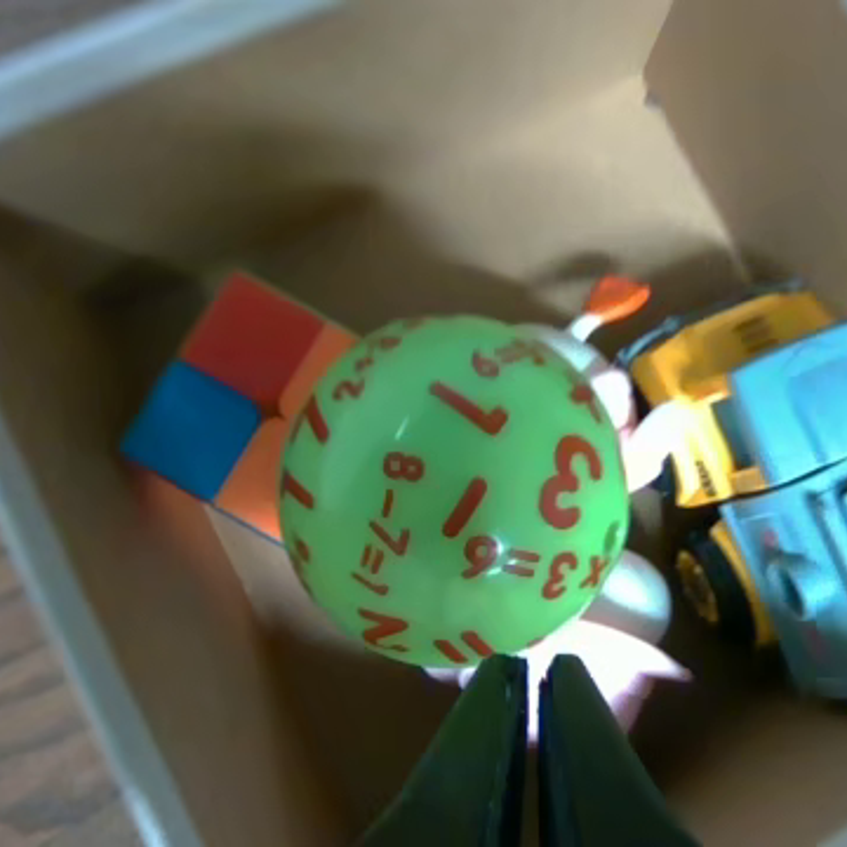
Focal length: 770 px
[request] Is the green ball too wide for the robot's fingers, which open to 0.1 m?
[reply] no
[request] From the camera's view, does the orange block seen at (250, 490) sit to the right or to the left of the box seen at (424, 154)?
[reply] left
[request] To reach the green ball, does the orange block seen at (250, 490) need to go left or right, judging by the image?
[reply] right
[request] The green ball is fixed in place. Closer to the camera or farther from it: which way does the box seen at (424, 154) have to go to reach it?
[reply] closer
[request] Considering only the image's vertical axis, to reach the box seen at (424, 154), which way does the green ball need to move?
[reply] up
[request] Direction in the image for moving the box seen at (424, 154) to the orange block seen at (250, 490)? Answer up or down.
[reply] down
